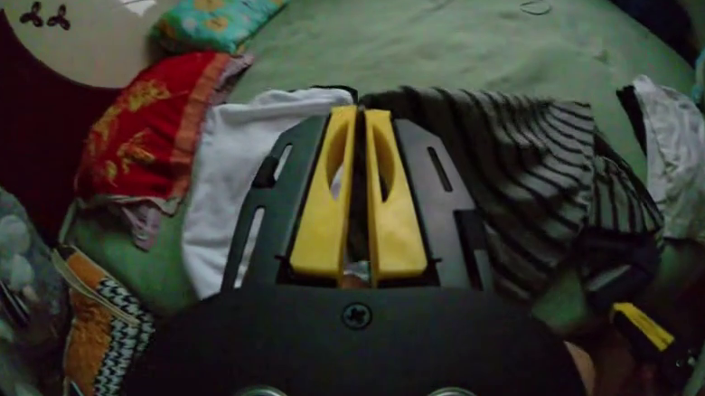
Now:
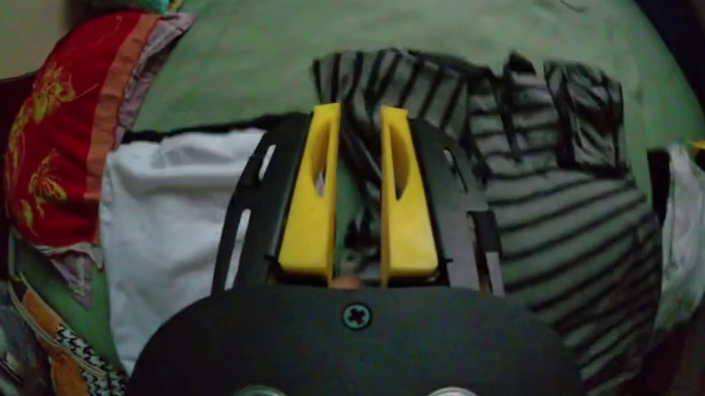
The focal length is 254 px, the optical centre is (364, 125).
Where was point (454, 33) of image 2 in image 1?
[436, 45]
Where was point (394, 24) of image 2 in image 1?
[394, 46]
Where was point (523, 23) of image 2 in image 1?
[490, 31]
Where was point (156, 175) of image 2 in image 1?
[250, 110]
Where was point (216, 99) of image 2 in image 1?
hidden
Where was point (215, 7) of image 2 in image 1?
[269, 51]
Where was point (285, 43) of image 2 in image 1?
[323, 65]
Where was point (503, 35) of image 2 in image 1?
[475, 42]
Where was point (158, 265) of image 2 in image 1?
[245, 158]
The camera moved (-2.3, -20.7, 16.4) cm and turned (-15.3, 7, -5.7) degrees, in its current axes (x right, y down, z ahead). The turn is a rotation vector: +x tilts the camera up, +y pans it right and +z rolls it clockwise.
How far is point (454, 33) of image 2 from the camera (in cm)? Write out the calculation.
Match in image 1: (436, 45)
Lens distortion: small
With the camera's turn undone = (436, 45) rotated by (15.3, -7, 5.7) degrees = (422, -27)
Disparity in y = -27 - 33 = -60 px
Pixels from centre = -27 - 125 = -152 px
Depth = (focal length * move down - pixels from centre * move ahead) / disparity = (254 * (-20.7) - (-152) * 16.4) / (-60) = (-5257.8 - (-2492.8)) / (-60) = -2765 / (-60) = 46.1 cm
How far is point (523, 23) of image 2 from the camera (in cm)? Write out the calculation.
Match in image 1: (490, 31)
Lens distortion: too large to triangulate
Estimated depth ≈ 50.1 cm
